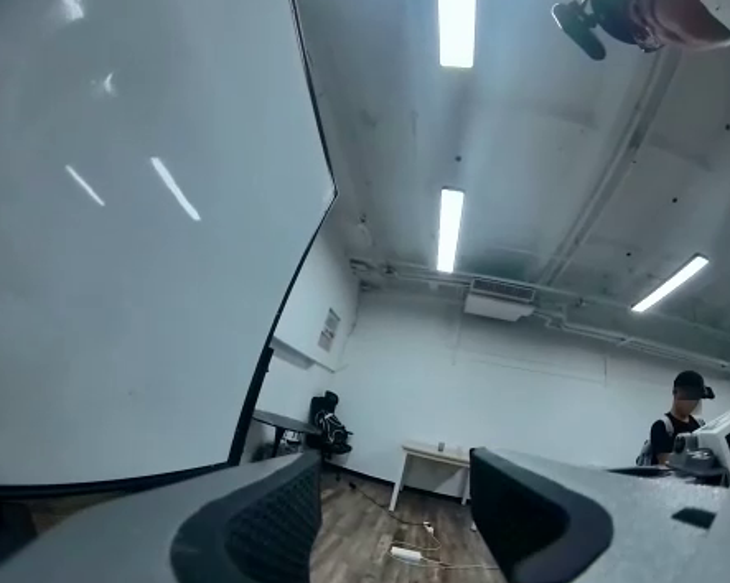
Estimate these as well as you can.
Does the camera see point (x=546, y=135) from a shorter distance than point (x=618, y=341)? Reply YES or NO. YES
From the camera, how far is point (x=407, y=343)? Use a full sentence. Point (x=407, y=343) has a depth from the camera of 4.16 m.
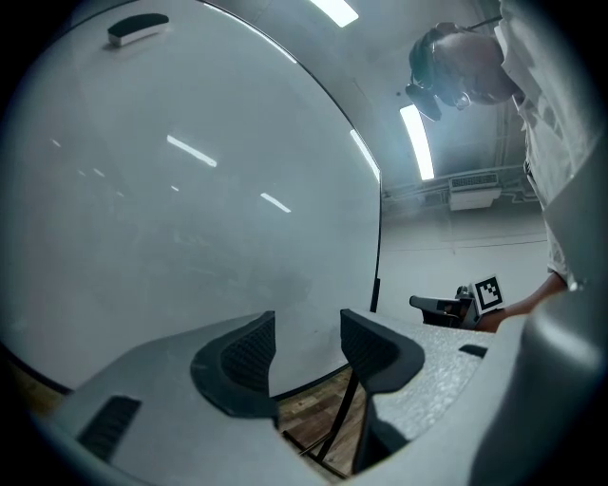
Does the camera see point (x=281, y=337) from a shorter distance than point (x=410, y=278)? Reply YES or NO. YES
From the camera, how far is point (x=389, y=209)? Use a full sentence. Point (x=389, y=209) has a depth from the camera of 3.42 m.
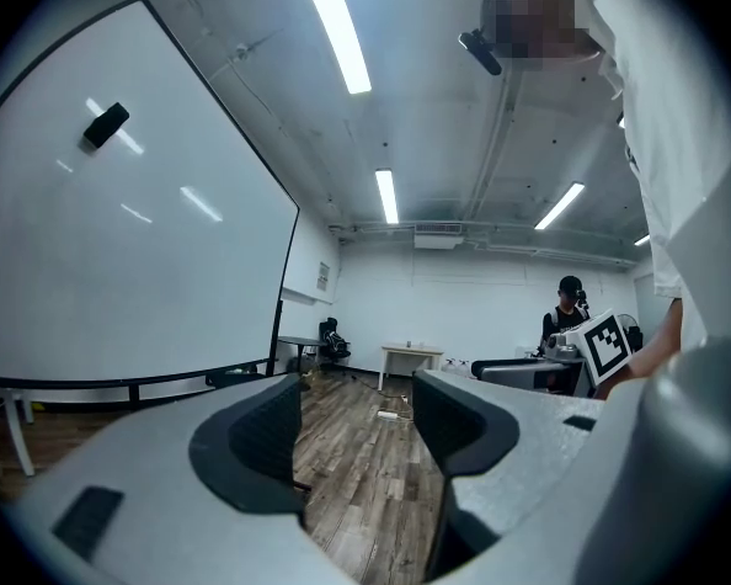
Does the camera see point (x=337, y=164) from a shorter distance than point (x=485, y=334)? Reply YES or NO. YES
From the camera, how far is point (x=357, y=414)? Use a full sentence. Point (x=357, y=414) has a depth from the camera of 2.17 m.
